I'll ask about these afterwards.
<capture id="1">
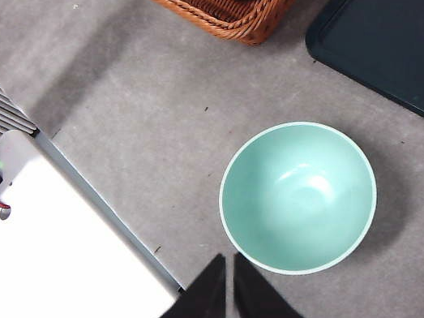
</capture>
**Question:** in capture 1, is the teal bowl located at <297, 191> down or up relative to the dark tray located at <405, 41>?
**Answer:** down

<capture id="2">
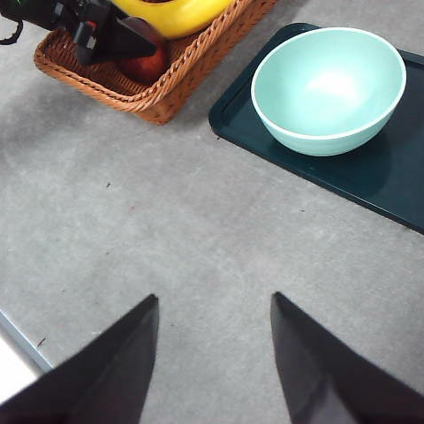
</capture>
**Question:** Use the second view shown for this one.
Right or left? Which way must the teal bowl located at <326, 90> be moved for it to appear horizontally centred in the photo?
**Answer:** left

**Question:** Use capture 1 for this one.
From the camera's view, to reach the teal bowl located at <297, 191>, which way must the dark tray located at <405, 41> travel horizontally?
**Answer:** left

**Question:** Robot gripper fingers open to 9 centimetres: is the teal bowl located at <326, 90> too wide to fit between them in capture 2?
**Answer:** yep

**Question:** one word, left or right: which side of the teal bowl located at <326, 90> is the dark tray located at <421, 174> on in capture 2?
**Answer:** right

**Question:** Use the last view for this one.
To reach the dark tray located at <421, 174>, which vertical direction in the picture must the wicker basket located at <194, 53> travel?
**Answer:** down

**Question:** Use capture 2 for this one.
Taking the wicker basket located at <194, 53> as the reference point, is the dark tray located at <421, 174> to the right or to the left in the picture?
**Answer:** right

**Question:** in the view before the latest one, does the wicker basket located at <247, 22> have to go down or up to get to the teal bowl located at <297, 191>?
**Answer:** down

